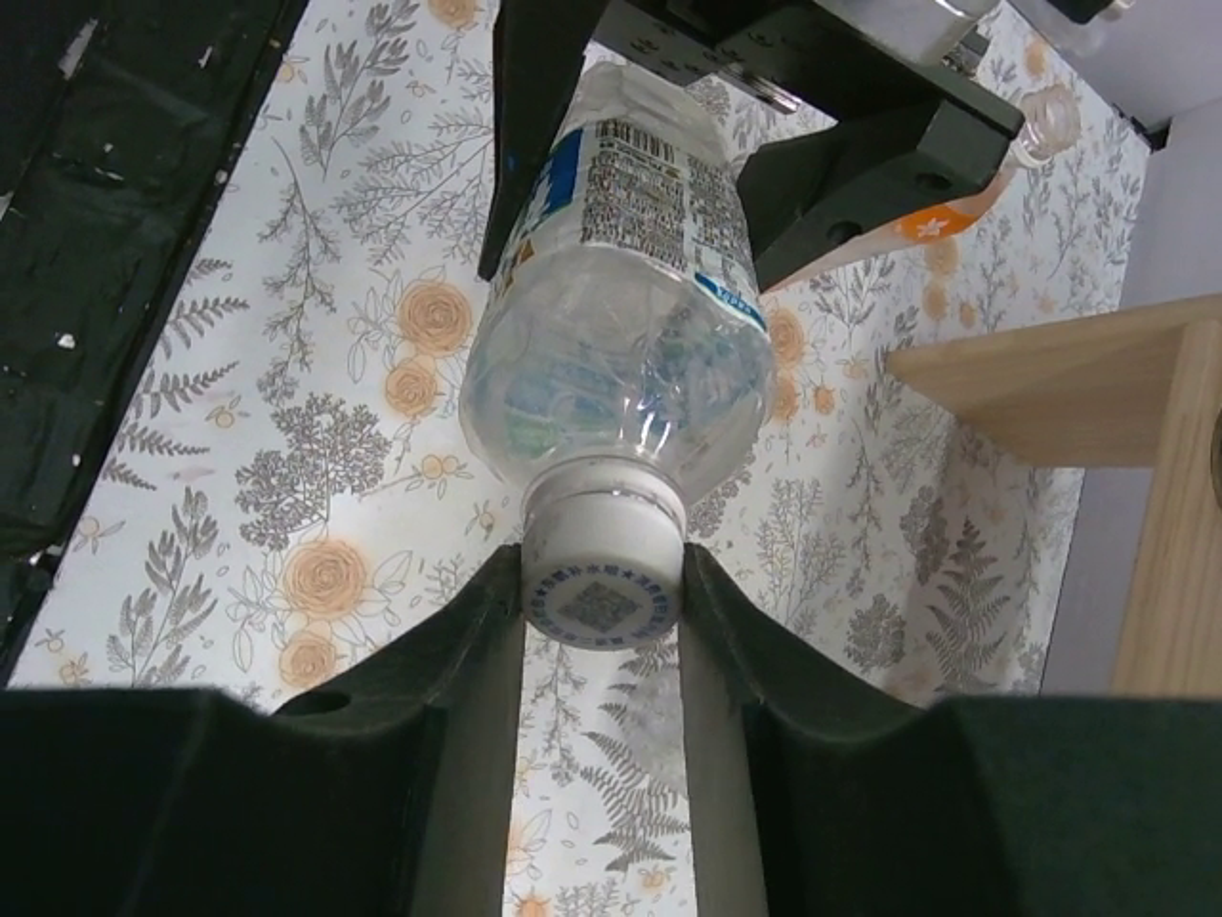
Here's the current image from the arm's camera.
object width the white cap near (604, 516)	28 mm
